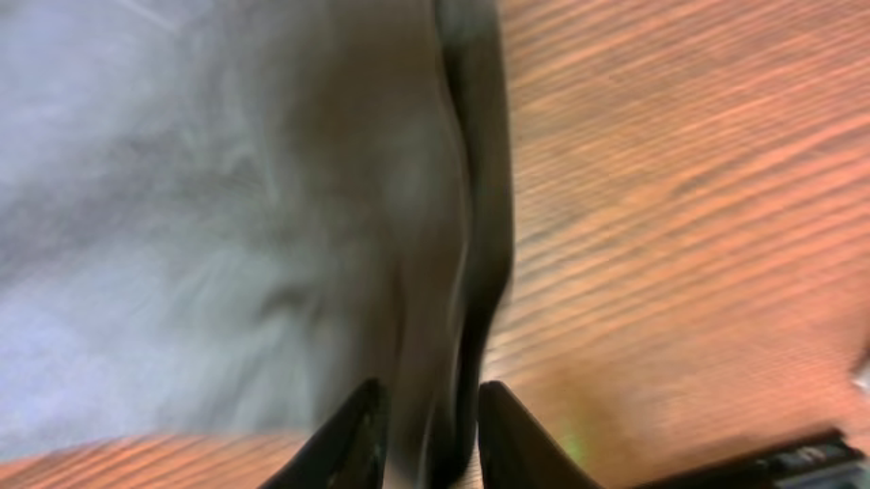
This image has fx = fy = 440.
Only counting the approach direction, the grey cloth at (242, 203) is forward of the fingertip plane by 7.5cm.
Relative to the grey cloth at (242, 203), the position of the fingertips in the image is lower.
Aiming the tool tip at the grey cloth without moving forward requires 6.7cm left and 1.9cm up.
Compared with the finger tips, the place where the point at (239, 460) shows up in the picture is lower.
